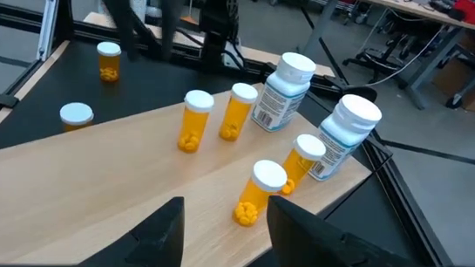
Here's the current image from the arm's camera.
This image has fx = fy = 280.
Left/right offset of the round white cap at column 76, row 112 with respect to the end effector?

left by 7.6 inches

Left/right offset of the orange pill bottle at column 268, row 180 with respect to the end effector?

right by 1.6 inches

Would moving the gripper 7 inches in its pointing direction leave it still before the orange pill bottle at column 268, row 180?

no

Compute the distance along the gripper's forward axis from the finger tips to the round white cap at column 76, row 112.

12.5 inches

